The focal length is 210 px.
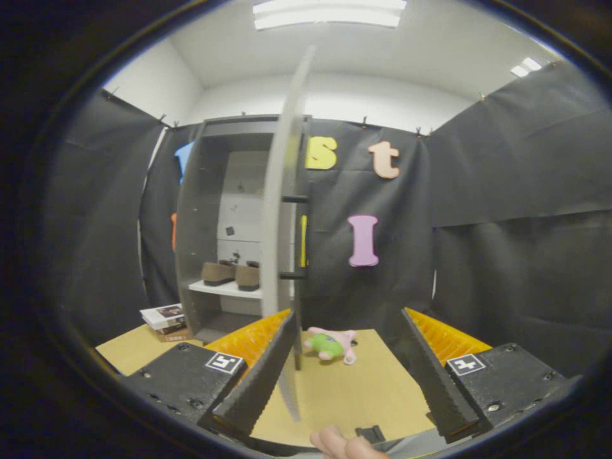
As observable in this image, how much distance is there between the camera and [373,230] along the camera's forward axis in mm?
1114

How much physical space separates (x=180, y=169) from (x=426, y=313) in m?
1.86

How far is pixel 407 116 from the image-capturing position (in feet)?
4.58

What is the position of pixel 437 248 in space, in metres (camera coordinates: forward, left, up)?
(1.029, -0.748, -0.126)

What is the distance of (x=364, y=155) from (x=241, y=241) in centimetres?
90.0

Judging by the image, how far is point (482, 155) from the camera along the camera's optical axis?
0.65 metres

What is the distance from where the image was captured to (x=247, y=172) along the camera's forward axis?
2.856 ft

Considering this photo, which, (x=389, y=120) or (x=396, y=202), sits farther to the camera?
(x=389, y=120)

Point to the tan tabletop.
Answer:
(354, 394)

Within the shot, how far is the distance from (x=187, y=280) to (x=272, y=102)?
1.85 metres

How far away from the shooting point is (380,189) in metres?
1.14

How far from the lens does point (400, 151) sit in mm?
1154

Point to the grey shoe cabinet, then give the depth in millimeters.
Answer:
[190,223], 628 millimeters

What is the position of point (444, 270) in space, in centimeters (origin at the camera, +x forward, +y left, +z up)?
(94.2, -75.1, -25.9)

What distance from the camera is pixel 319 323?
3.542ft

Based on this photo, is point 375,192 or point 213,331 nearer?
point 213,331

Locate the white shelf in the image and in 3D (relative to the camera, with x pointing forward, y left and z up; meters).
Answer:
[222, 289], at (0.583, 0.265, -0.204)

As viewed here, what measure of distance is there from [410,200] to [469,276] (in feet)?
2.01

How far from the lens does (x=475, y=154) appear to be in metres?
0.70

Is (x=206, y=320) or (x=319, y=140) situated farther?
(x=319, y=140)

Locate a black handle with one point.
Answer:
(293, 276)
